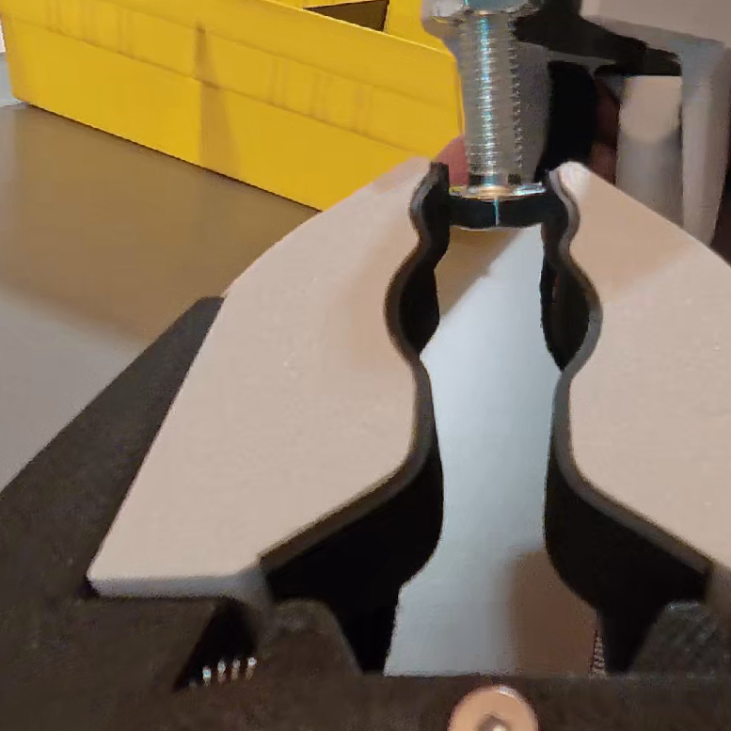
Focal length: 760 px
Please compute the straight-line distance between the steel nut at [496, 191] and the yellow plastic bin at [210, 51]. I need it in mm. Use a full sentence.
Answer: The estimated distance from the yellow plastic bin at [210, 51] to the steel nut at [496, 191] is 294mm.
Can you measure point [141, 432] to point [417, 627]? I need it in mm. Use a full sentence.
Answer: The 3D distance between point [141, 432] and point [417, 627] comes to 148mm.
Please tell me the depth of point [606, 486] as seen from the camera. I need it in mm. Use a full sentence.
Answer: The scene depth at point [606, 486] is 72mm.
Depth-wise, which is further back, the yellow plastic bin at [210, 51] or the steel nut at [496, 191]? Use a full sentence.
Answer: From the camera's viewpoint, the farther of the yellow plastic bin at [210, 51] and the steel nut at [496, 191] is the yellow plastic bin.
What distance separates point [381, 209] from the camera? I need it in mm. Use a full sentence.
Answer: Point [381, 209] lies at roughly 110mm from the camera.
Which is the closer of the two, point [95, 279] or point [417, 627]? Use a full sentence.
Answer: Between point [95, 279] and point [417, 627], the one closer to the camera is point [417, 627].
Camera-to-point [167, 322] range? I need it in mm. Use a full sentence.
Answer: The camera sees point [167, 322] at a depth of 310mm.
I want to know how far point [301, 262] is from the camera. I need it in mm. Use a full sentence.
Answer: Point [301, 262] lies at roughly 103mm from the camera.
